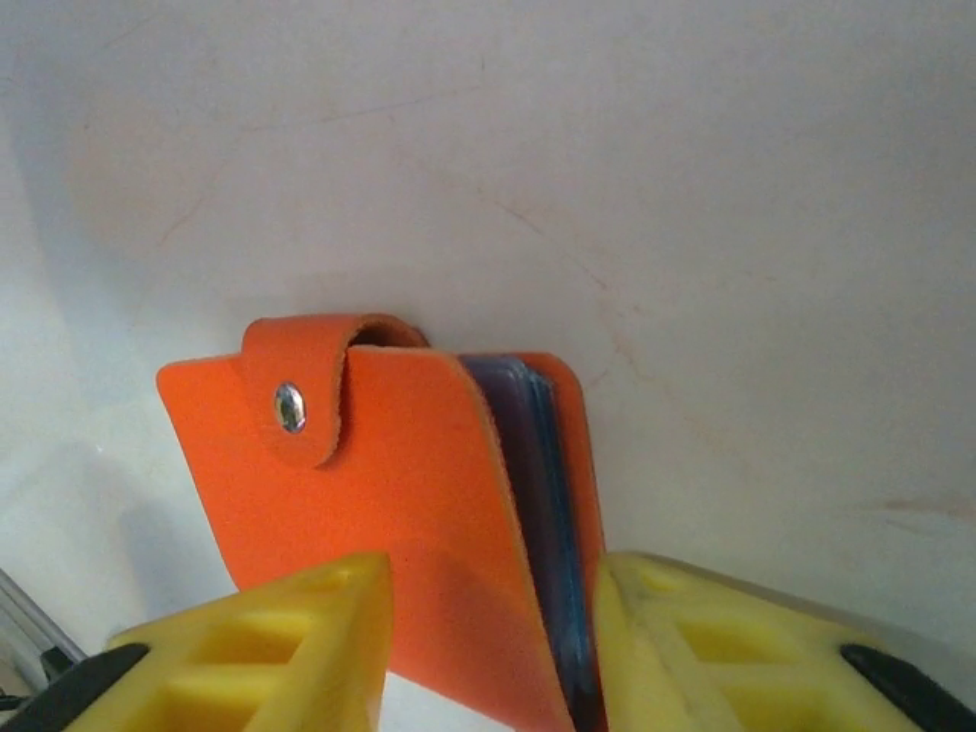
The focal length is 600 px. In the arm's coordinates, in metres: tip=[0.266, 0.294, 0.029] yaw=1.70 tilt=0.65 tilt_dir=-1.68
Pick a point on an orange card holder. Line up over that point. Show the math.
Orange card holder: pixel (391, 468)
Spot straight below the gripper: (493, 580)
Error right in the image ~ -0.019 m
Error up in the image ~ 0.014 m
Image right, in the arm's axes = (cos(yaw), sin(yaw)) = (cos(1.70), sin(1.70)) = (-0.129, 0.992)
Image up, in the arm's axes = (-sin(yaw), cos(yaw)) = (-0.992, -0.129)
Move = error right * image right + error up * image up = -0.019 * (-0.129, 0.992) + 0.014 * (-0.992, -0.129) = (-0.011, -0.021) m
Target = tip + move = (0.266, 0.294) + (-0.011, -0.021) = (0.255, 0.273) m
Distance to move = sqrt((-0.011)**2 + (-0.021)**2) = 0.024 m
Lined up already (within 0.02 m)? 0.024 >= 0.02, so no
